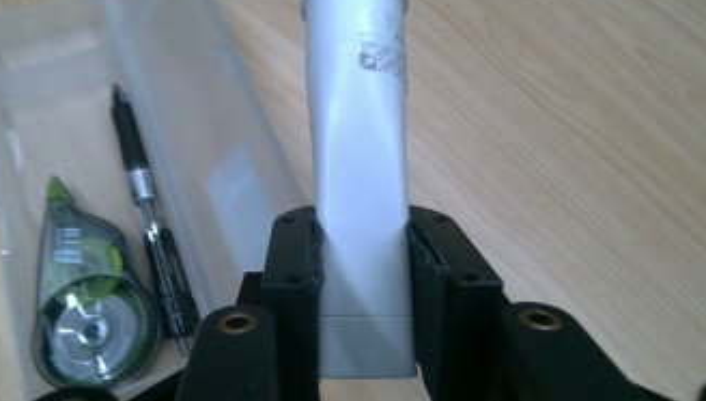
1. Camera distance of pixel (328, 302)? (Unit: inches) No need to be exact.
3 inches.
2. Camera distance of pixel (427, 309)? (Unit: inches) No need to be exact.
3 inches.
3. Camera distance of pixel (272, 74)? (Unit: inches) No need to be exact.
10 inches.
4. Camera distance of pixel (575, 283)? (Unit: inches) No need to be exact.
9 inches.
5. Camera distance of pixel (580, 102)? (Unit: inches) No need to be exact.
11 inches.
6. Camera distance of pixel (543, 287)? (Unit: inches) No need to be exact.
9 inches.
